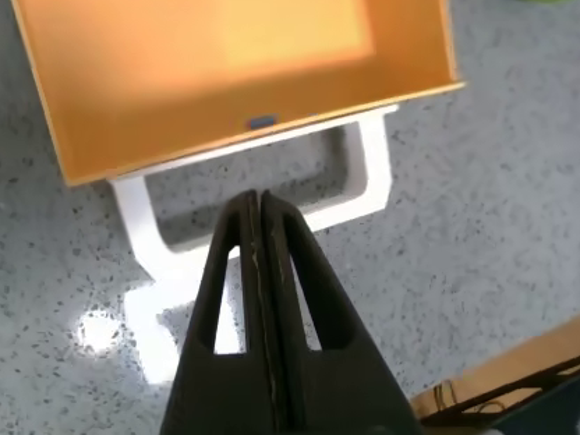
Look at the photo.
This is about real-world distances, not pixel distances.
Distance (the point at x=534, y=38, the point at x=533, y=179):
100 mm
the point at x=389, y=142 depth (from camera):
303 mm
pixel of the handle:
x=361, y=187
